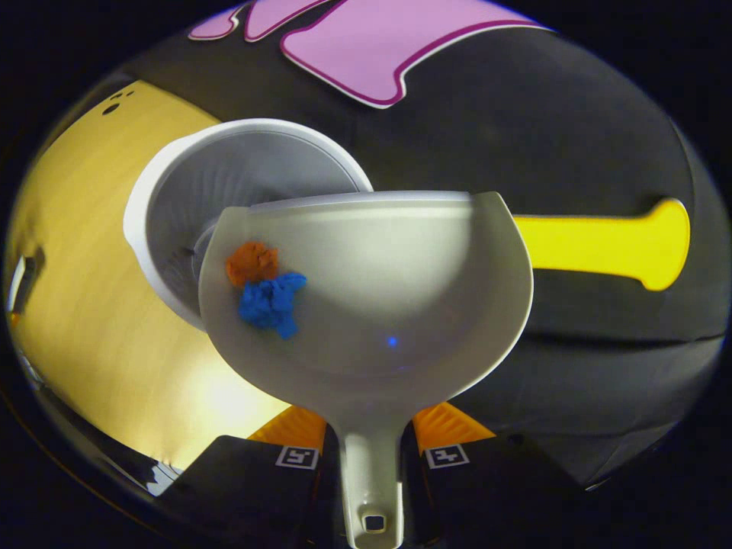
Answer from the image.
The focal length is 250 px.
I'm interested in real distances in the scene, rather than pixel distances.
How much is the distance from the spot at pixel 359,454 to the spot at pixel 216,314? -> 0.120 metres
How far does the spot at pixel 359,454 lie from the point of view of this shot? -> 0.078 metres
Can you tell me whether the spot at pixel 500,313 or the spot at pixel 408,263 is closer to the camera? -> the spot at pixel 500,313
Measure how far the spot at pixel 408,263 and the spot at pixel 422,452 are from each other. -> 0.133 metres
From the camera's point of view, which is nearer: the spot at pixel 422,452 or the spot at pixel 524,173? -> the spot at pixel 422,452
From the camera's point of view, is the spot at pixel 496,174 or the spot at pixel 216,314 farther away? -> the spot at pixel 496,174
